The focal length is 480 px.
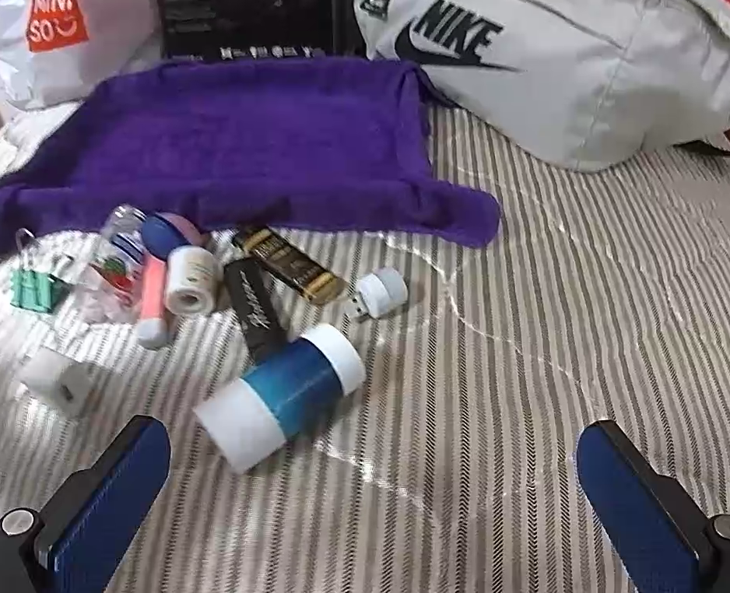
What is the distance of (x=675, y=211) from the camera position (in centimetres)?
32.8

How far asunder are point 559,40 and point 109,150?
0.394m

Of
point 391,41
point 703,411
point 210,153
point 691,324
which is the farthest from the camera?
point 391,41

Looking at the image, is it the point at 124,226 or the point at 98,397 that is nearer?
the point at 98,397

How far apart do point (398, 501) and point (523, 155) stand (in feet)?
0.972

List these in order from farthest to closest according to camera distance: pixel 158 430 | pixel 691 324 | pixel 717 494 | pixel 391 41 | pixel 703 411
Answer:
1. pixel 391 41
2. pixel 691 324
3. pixel 703 411
4. pixel 717 494
5. pixel 158 430

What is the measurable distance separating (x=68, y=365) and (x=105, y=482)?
0.173m

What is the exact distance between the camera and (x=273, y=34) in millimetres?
469

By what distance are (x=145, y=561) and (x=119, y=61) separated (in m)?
0.520

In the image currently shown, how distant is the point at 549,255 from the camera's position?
294 millimetres

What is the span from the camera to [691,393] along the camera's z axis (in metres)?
0.224

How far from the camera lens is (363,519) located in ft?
0.629

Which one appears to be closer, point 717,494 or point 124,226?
point 717,494

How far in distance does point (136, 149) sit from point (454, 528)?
0.388m

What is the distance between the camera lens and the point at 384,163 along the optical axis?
0.352 meters

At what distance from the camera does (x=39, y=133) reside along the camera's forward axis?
0.436 metres

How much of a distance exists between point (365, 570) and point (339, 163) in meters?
0.279

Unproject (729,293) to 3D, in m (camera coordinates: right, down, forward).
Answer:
(0.260, 0.000, 0.270)

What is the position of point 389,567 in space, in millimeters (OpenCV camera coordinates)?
(10, 114, 178)

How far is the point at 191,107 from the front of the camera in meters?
0.425

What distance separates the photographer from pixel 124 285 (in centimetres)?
25.9

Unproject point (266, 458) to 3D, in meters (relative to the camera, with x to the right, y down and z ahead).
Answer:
(-0.046, 0.075, 0.211)

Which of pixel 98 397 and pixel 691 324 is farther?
pixel 691 324
